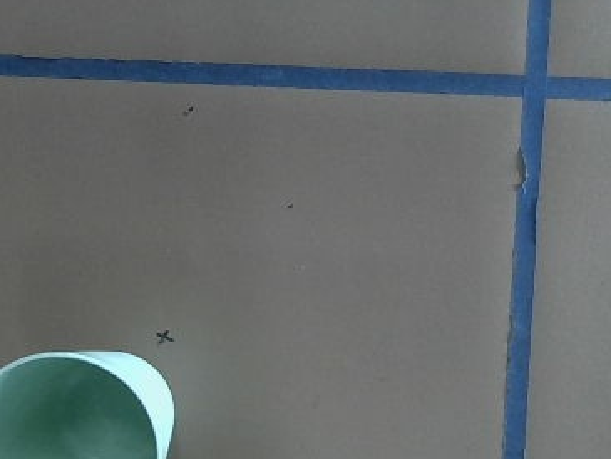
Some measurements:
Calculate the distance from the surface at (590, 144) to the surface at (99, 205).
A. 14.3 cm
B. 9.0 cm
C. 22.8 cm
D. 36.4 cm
C
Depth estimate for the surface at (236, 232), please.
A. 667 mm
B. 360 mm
B
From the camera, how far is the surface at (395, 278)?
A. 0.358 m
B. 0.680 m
A
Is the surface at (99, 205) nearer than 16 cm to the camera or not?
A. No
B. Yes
A
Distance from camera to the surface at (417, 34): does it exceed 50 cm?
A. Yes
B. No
B
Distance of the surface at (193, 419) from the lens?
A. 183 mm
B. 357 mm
B
